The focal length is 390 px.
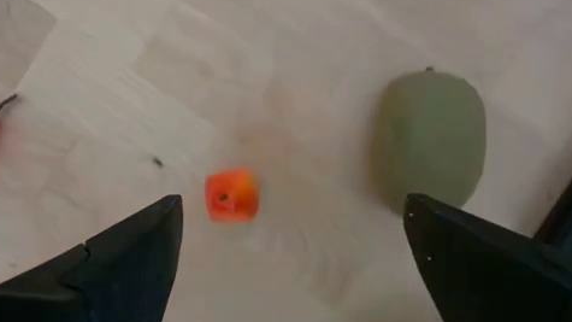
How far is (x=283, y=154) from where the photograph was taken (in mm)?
213

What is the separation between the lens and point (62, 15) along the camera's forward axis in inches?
8.12

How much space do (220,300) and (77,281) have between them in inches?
6.59

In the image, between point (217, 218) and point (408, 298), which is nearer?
point (217, 218)

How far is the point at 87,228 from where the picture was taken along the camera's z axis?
8.34 inches

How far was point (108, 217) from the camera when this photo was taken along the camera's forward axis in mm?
212

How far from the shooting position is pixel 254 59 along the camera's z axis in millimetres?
210

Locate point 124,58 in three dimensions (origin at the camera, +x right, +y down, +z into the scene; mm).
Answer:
(-91, -57, 208)

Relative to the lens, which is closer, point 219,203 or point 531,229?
point 219,203

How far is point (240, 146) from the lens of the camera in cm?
21.2

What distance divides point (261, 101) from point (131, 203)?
9.2 centimetres

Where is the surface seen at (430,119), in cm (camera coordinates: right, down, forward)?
(6.9, -2.0, 19.1)

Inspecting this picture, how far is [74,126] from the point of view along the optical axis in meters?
0.209

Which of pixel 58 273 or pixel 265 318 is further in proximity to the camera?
pixel 265 318

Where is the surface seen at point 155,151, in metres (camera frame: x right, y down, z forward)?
(-0.073, -0.005, 0.211)

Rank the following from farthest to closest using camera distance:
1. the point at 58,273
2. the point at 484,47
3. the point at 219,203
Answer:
the point at 484,47, the point at 219,203, the point at 58,273

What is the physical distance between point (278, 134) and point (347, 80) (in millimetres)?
47

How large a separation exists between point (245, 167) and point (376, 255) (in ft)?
0.280

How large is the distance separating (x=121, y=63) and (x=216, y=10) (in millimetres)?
61

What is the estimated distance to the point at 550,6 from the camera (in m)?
0.214

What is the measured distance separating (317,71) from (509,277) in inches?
6.19

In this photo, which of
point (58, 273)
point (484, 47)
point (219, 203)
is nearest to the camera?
point (58, 273)

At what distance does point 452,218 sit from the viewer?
0.296 ft
